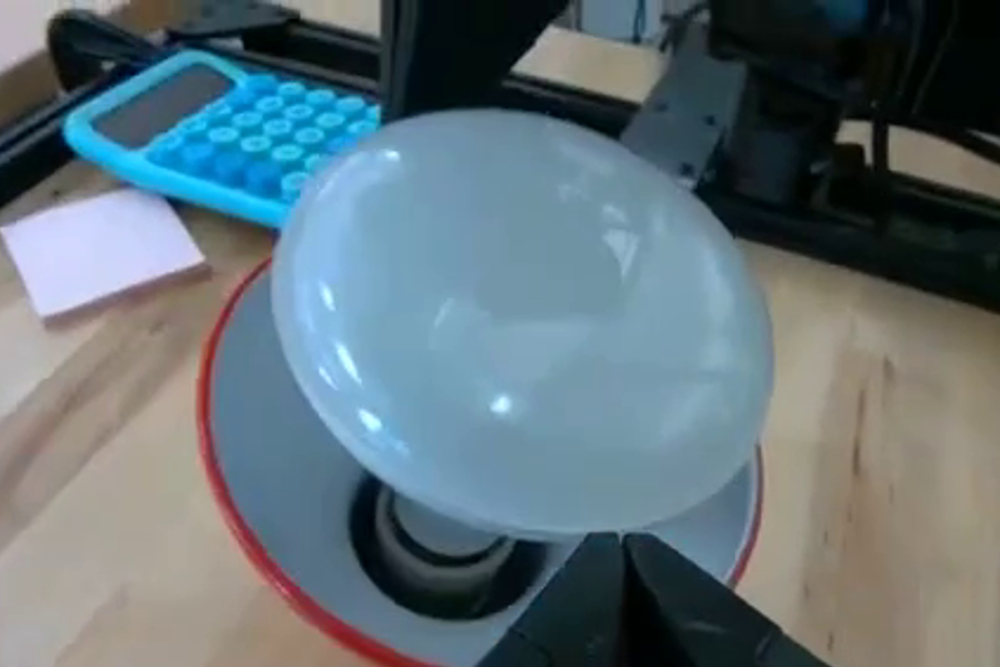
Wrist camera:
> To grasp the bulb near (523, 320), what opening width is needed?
I'd put it at 8.5 centimetres.
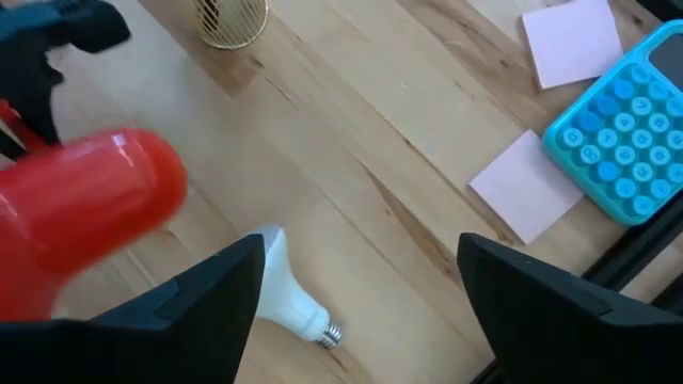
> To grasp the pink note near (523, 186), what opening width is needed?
I'd put it at 7.5 centimetres.
